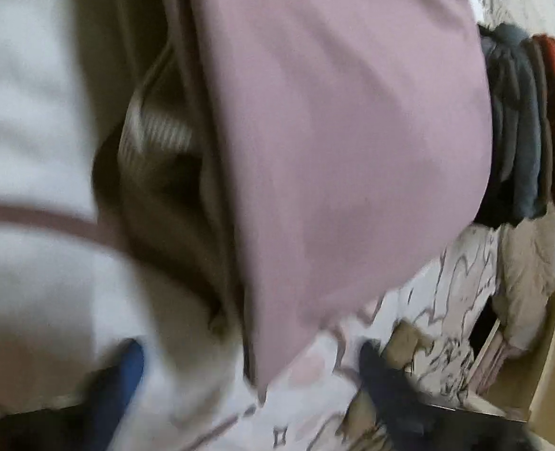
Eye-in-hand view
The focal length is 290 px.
**Which is nearer to the camera, would you say: the point at (451, 306) or the point at (393, 142)?**
the point at (393, 142)

**So how far away from us is the point at (39, 331) in this picture? [centimeters]**
8.3 cm

**Please give distance of the point at (348, 377) from the point at (39, 331). [centimeters]**
29.0 cm

**how far away is the point at (155, 137) from the camera in this shot
[centimeters]**
8.1 cm

**distance from the point at (307, 131) to the point at (390, 229)? [centimeters]**
7.0 cm

**Tell me which of the point at (307, 131) and the point at (390, 229) is more distant from the lens.**
the point at (390, 229)

**How far away does the point at (348, 377) sit from the point where this was shot? [centimeters]**
27.9 cm

**For the log: distance between the point at (451, 306) and the point at (155, 137)? [centimeters]**
65.7 cm

